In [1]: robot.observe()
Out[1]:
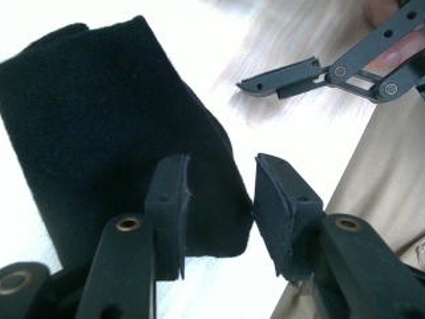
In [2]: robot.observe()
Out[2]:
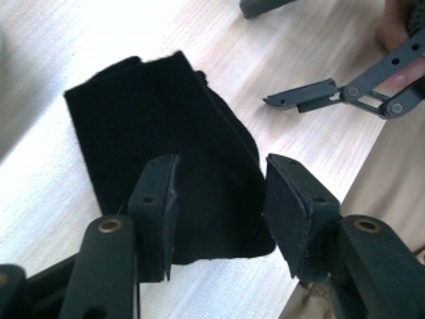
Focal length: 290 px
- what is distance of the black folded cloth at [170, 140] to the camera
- about 11.3 cm
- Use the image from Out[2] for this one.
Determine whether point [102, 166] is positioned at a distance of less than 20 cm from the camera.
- yes
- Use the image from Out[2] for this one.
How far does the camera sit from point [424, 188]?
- about 33.2 cm
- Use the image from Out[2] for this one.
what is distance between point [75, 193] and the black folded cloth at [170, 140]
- about 6.5 cm
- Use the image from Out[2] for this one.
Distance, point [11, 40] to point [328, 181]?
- about 20.8 cm
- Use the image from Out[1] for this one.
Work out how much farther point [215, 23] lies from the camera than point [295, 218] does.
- about 8.9 cm
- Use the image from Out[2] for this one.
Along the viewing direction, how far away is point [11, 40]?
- about 13.4 cm
